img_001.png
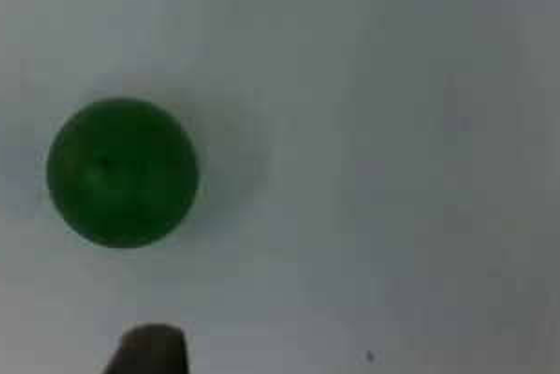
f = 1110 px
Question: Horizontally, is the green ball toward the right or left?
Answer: left

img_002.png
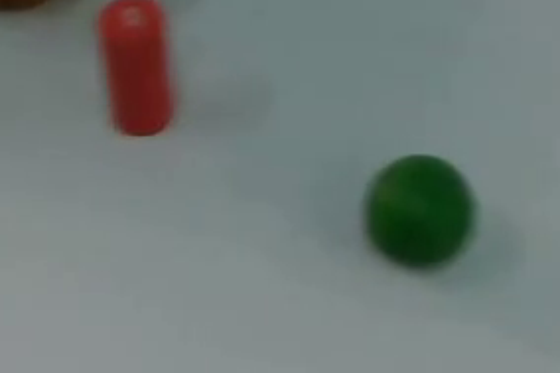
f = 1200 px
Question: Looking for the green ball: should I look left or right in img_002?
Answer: right

